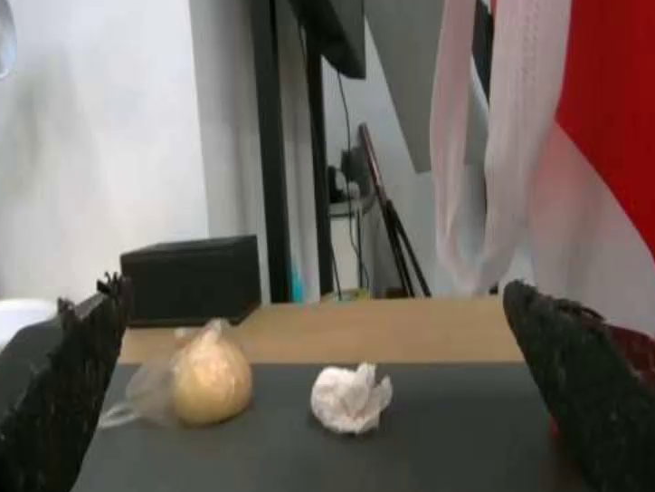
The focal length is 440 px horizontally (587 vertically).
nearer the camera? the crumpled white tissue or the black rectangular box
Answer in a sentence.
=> Of the crumpled white tissue and the black rectangular box, the camera is closer to the crumpled white tissue.
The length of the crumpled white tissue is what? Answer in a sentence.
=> The maximum extent of the crumpled white tissue is roughly 6.9cm.
